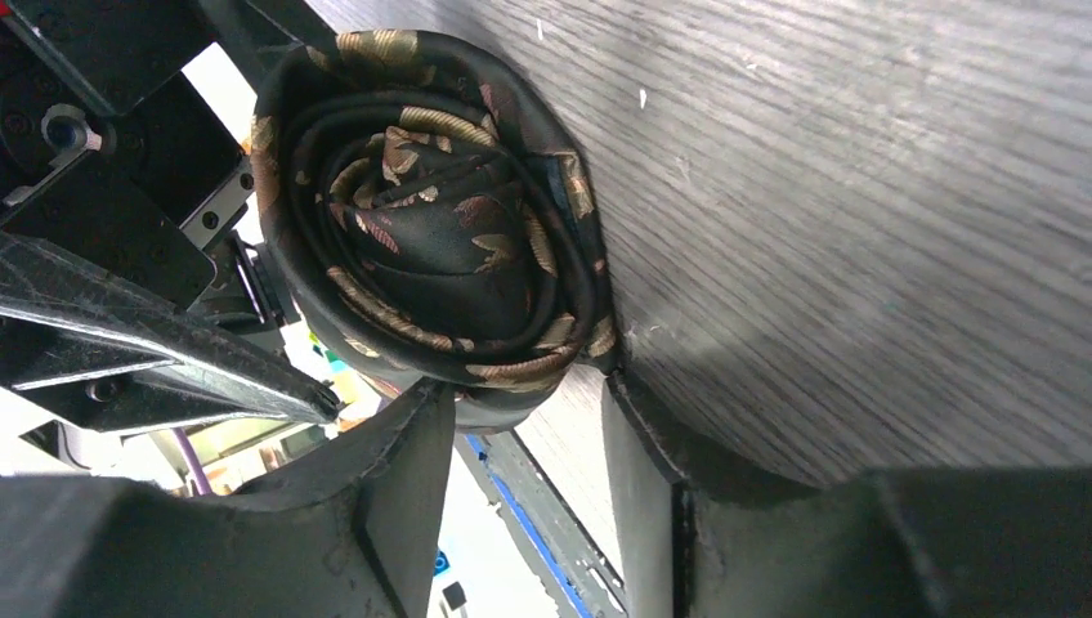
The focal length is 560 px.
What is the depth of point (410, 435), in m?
0.098
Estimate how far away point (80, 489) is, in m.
0.034
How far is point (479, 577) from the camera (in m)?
0.528
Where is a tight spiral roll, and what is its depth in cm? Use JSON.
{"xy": [430, 218], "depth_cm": 11.5}
